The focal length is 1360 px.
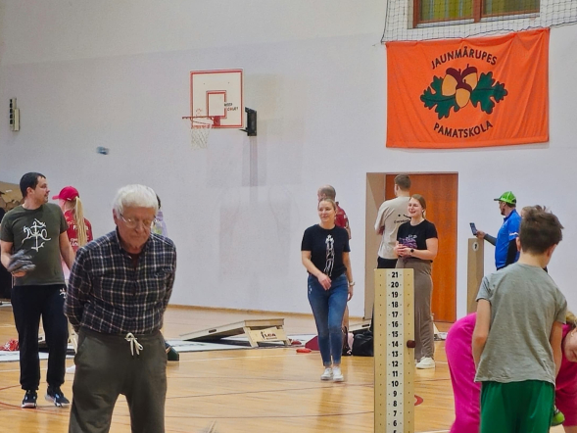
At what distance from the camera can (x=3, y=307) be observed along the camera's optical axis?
22490 mm

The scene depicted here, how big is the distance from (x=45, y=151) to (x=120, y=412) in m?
14.8

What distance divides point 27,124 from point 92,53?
6.95ft

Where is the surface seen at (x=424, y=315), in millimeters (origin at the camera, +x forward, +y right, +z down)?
(13738, 1363, 1001)

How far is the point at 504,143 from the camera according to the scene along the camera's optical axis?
18.8m

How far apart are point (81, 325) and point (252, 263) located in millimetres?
16489

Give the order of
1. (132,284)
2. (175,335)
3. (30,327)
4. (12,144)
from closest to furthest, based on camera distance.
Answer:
(132,284) → (30,327) → (175,335) → (12,144)

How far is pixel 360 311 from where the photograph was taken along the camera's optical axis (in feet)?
66.7

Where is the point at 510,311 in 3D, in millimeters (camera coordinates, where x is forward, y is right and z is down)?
(5584, 901, 385)

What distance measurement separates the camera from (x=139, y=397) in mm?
5246

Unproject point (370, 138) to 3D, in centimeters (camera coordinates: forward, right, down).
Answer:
(2012, 120, -114)

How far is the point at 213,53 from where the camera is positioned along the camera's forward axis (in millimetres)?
22217

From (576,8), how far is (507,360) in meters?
13.2

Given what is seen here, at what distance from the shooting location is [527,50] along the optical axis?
18.5 m

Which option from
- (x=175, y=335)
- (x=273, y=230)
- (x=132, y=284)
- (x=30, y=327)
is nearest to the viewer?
(x=132, y=284)

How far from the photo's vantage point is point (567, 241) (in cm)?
1820

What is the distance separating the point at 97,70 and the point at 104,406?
19195 mm

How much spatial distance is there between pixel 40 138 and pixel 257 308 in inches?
233

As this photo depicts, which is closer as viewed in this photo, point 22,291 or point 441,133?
point 22,291

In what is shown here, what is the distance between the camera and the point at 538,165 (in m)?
18.5

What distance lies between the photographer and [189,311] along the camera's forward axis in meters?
22.2

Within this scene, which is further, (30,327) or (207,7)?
(207,7)

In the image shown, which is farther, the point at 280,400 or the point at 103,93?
the point at 103,93
